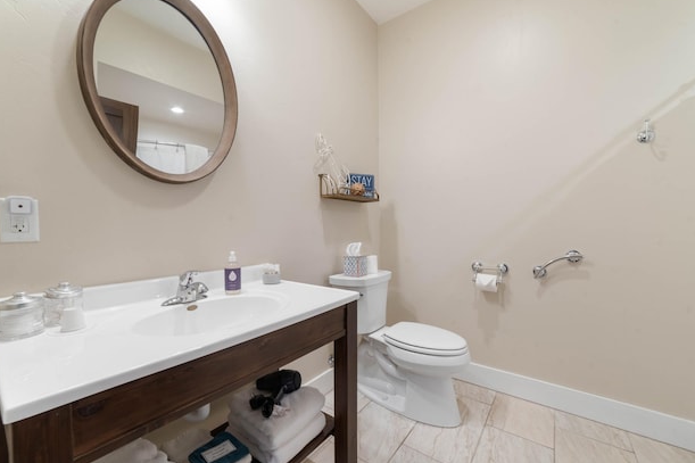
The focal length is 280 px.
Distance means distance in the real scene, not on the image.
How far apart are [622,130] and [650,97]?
6.6 inches

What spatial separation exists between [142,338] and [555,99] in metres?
2.15

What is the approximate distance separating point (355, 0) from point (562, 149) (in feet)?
5.47

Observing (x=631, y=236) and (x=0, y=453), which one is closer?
(x=0, y=453)

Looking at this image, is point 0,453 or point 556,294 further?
point 556,294

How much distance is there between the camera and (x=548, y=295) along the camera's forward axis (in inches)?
64.1

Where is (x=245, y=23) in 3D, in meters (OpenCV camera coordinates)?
(-0.47, -0.96, 1.32)

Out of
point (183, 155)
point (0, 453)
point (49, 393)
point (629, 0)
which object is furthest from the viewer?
point (629, 0)

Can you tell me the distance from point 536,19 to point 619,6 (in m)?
0.36

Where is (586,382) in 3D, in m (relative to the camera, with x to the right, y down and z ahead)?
(1.31, 0.83, 1.54)

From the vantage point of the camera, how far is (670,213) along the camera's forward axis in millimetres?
1340

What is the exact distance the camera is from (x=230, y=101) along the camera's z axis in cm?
124

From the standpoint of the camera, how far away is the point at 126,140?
96 cm

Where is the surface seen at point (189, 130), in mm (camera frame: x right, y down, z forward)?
(-632, -404, 1147)

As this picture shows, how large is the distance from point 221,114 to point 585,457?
2.22m

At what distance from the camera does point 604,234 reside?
1486 millimetres

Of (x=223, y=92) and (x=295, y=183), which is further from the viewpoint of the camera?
(x=295, y=183)

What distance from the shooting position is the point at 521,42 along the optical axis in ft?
5.58

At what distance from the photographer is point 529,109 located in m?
1.68

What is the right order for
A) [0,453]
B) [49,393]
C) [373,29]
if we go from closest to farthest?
[49,393]
[0,453]
[373,29]

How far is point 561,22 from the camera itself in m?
1.58

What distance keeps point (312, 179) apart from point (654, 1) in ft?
6.17

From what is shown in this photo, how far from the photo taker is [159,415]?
0.58m
